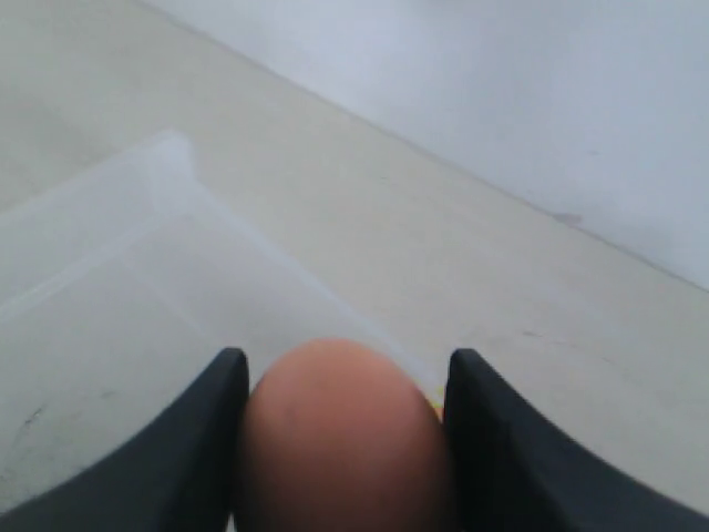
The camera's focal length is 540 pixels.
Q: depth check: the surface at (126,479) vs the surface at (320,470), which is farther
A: the surface at (320,470)
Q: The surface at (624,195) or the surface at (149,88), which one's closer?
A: the surface at (624,195)
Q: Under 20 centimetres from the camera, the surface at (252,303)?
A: no
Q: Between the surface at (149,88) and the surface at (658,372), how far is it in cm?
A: around 47.5 centimetres
